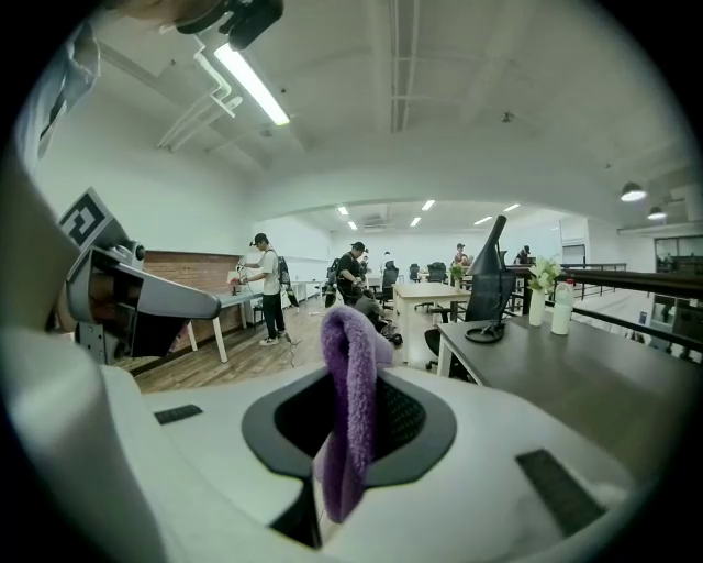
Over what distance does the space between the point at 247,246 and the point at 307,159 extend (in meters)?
1.93

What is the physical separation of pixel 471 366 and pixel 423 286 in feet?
6.17

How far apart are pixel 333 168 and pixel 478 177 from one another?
7.946 feet

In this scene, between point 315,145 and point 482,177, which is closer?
point 482,177

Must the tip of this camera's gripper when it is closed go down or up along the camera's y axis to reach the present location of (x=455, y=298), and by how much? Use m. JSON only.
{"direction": "down", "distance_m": 0.156}

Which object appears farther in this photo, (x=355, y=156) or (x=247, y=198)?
(x=247, y=198)

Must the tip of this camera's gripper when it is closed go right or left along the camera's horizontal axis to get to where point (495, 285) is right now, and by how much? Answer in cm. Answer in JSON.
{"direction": "right", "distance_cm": 111.9}

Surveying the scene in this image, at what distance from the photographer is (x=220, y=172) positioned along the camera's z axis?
6.611 feet

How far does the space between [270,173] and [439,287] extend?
11.455 feet

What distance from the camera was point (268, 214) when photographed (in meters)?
2.74

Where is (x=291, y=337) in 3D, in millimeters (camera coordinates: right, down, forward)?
(-972, 945, 2460)

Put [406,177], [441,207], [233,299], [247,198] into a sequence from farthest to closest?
1. [441,207]
2. [247,198]
3. [406,177]
4. [233,299]

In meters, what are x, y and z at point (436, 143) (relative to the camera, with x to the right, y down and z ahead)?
(1.373, -2.197, 2.090)

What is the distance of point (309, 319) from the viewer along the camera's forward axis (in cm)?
339.8

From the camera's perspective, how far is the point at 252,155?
2125 mm

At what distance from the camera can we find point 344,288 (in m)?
2.41

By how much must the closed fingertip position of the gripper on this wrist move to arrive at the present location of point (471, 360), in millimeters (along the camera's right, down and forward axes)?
(395, 216, 331)

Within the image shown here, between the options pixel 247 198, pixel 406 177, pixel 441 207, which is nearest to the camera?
pixel 406 177

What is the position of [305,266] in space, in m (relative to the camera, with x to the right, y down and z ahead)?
(-1.496, -0.355, 5.161)

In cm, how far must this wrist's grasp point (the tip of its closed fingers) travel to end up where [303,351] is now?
220.0

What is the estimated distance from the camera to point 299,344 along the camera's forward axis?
7.189 feet

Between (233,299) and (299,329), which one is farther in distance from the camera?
(299,329)

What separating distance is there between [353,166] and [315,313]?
10.389 ft

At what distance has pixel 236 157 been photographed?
83.99 inches

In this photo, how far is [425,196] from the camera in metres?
2.30

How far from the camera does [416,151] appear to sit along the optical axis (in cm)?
218.4

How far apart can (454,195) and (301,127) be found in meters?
2.67
